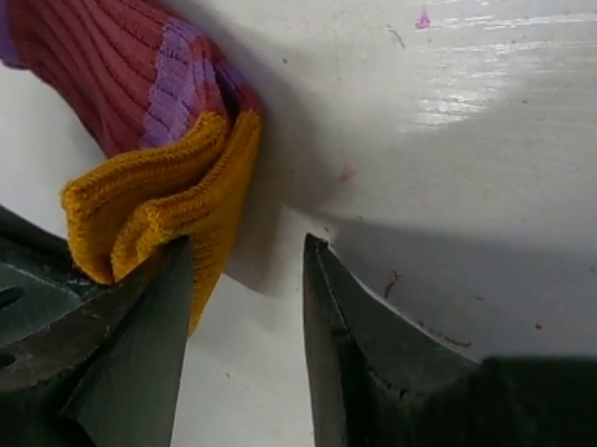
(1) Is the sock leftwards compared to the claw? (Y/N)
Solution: Y
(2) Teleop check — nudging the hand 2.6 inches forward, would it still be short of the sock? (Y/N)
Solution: N
